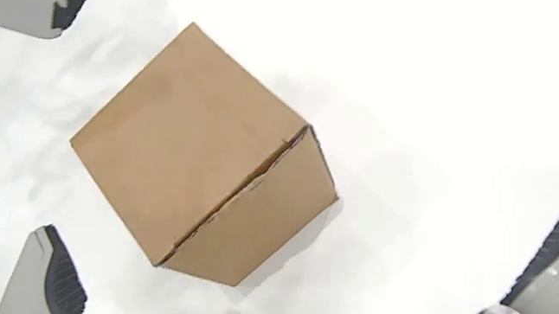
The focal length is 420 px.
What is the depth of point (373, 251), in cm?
22.2
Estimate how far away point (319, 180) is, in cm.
20.5
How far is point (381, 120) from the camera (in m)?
0.243
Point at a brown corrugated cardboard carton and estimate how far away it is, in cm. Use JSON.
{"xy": [204, 164], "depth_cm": 17.2}
